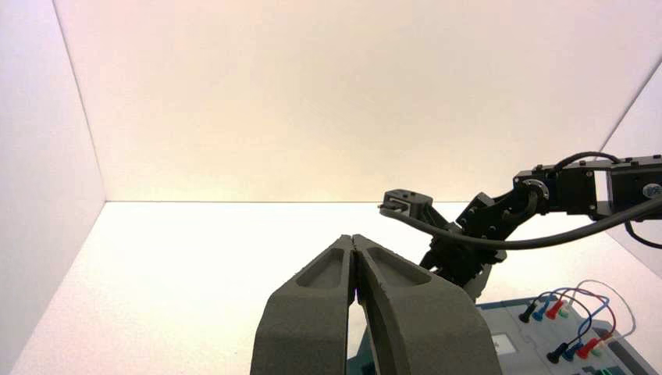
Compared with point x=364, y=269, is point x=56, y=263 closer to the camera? Nope
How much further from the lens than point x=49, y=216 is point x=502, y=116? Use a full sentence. The depth of point x=502, y=116 minus the depth of point x=49, y=216 comes out to 23.5cm.
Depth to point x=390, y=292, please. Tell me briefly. The scene depth at point x=390, y=292 is 8.8cm.
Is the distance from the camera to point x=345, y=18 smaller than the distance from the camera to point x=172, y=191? Yep
